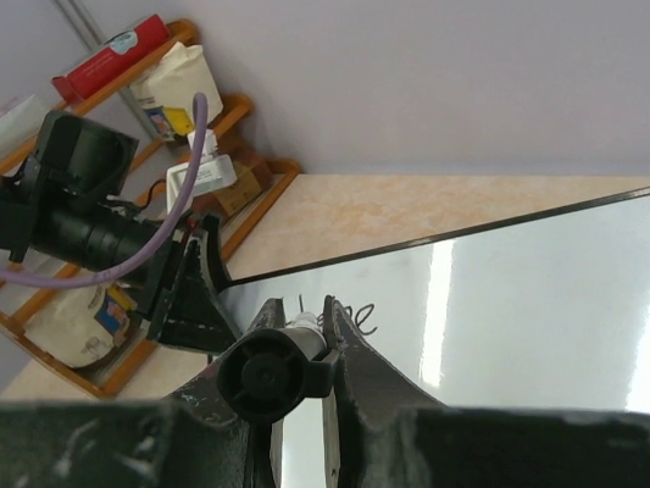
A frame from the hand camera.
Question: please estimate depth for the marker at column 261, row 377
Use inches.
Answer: It's 3.2 inches away.

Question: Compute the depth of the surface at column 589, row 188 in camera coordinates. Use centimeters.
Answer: That's 59.9 centimeters.

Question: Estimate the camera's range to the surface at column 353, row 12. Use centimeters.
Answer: 61.3 centimeters.

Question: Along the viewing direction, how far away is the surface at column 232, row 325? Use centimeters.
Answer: Close to 41.2 centimeters.

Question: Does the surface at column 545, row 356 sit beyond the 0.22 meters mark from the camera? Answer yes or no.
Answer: yes

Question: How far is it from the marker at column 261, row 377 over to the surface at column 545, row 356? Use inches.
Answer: Roughly 9.8 inches in a straight line.

